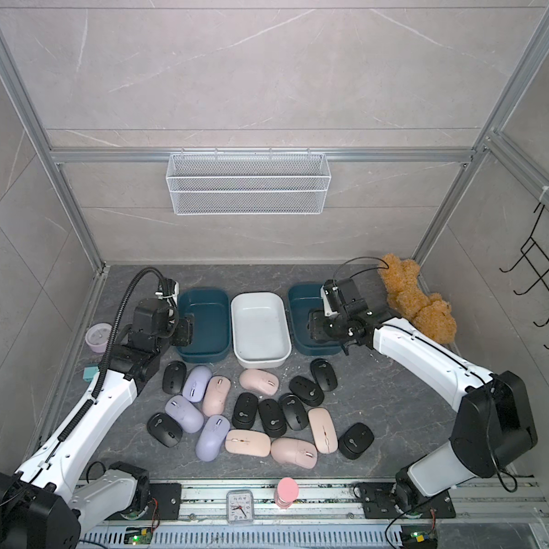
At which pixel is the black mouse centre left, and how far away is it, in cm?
(245, 406), 87.1 cm
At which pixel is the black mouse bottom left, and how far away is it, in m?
(168, 432), 0.827 m
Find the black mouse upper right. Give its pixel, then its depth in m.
(305, 392), 0.899 m
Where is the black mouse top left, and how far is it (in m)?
(174, 376), 0.922 m
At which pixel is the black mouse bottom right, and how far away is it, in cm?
(355, 438), 81.7 cm
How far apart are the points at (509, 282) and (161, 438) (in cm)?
97.4
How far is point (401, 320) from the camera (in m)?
0.605
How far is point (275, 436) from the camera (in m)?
0.837
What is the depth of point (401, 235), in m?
1.183
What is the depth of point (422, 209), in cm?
110.3
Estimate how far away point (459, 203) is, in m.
1.050
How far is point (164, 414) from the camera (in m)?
0.863
